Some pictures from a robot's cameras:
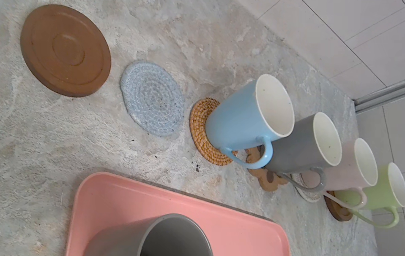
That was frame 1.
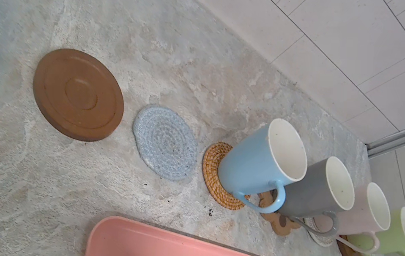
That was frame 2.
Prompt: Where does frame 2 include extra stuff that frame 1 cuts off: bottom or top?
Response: top

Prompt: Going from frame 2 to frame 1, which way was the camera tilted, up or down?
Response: down

